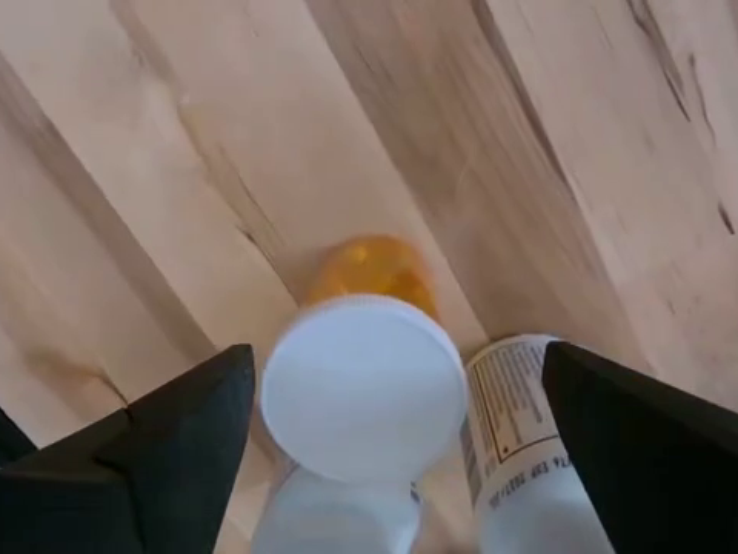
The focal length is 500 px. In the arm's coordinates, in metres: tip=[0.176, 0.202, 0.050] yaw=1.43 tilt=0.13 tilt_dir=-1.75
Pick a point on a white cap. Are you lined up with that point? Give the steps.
White cap: pixel (365, 400)
Going straight down, the gripper lands at: (406, 362)
Offset right in the image ≈ -0.008 m
Offset up in the image ≈ -0.004 m
Image right, in the arm's axes = (cos(yaw), sin(yaw)) = (cos(1.43), sin(1.43)) = (0.140, 0.990)
Image up, in the arm's axes = (-sin(yaw), cos(yaw)) = (-0.990, 0.140)
Move = offset right · image right + offset up · image up = -0.008 · (0.140, 0.990) + (-0.004) · (-0.990, 0.140) = (0.003, -0.008) m
Goal = tip + move = (0.176, 0.202) + (0.003, -0.008) = (0.179, 0.194) m
Distance to move = √(0.003² + (-0.008)²) = 0.009 m
Lined up (within 0.02 m)? 0.009 < 0.02, so yes
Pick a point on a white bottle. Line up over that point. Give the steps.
White bottle: pixel (535, 513)
Going straight down, the gripper lands at: (406, 362)
Offset right in the image ≈ 0.031 m
Offset up in the image ≈ -0.033 m
Image right, in the arm's axes = (cos(yaw), sin(yaw)) = (cos(1.43), sin(1.43)) = (0.140, 0.990)
Image up, in the arm's axes = (-sin(yaw), cos(yaw)) = (-0.990, 0.140)
Move = offset right · image right + offset up · image up = 0.031 · (0.140, 0.990) + (-0.033) · (-0.990, 0.140) = (0.037, 0.026) m
Goal = tip + move = (0.176, 0.202) + (0.037, 0.026) = (0.213, 0.228) m
Distance to move = √(0.037² + 0.026²) = 0.045 m
Lined up before moving (within 0.02 m)? 0.045 ≥ 0.02, so no
